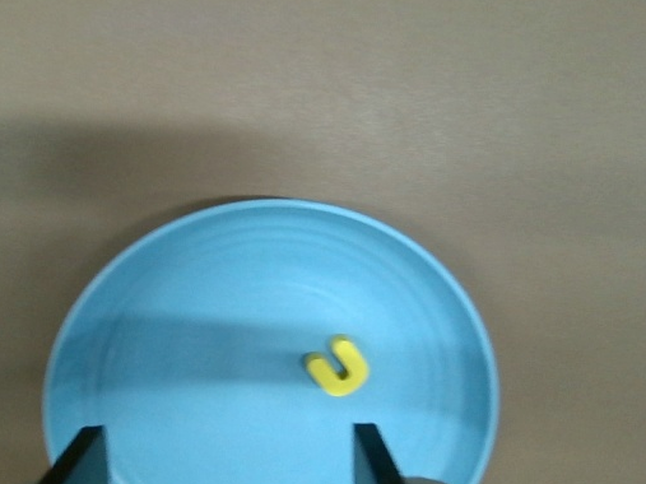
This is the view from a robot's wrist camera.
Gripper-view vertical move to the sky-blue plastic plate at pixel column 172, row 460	down
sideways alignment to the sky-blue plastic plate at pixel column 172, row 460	left 3.2 cm
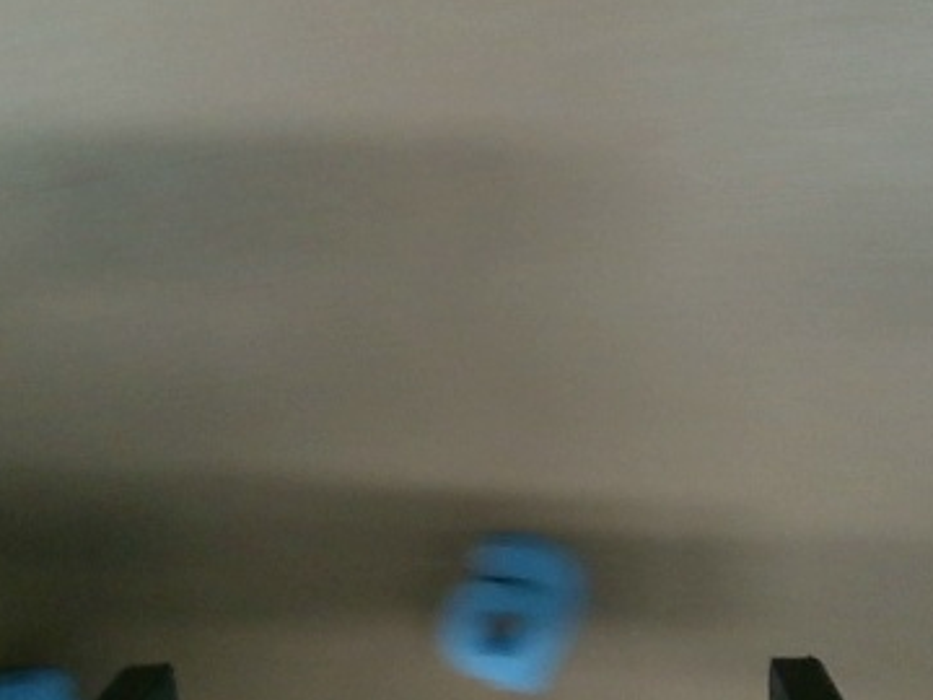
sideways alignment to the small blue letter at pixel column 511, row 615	right 0.4 cm
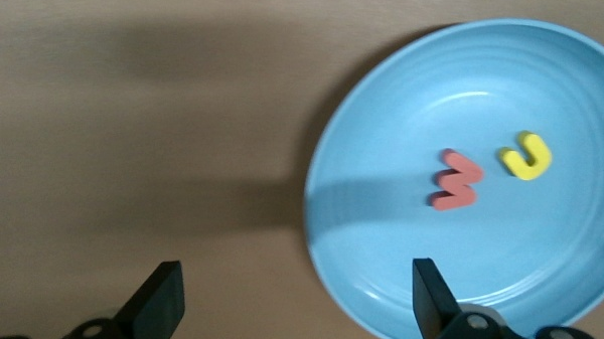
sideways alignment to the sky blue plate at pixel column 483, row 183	right 10.4 cm
